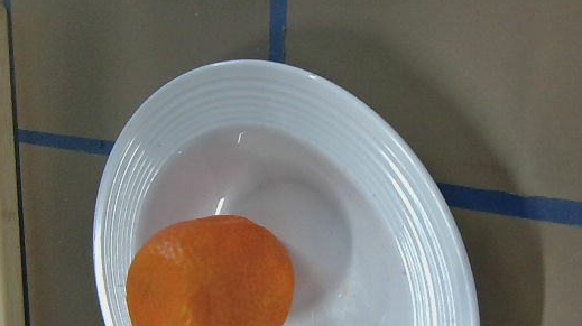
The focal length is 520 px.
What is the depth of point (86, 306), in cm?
37.1
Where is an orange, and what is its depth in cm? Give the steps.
Position in the image: (209, 283)
Opposite edges: (128, 307), (292, 274)
Apparent size = √((292 - 128)² + (307 - 274)²) = 167 px
True size ≈ 7.7 cm
Depth = focal length × true size / apparent size = 520 × 7.7 / 167 = 24.0 cm
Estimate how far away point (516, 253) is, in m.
0.215
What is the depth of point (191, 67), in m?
0.291
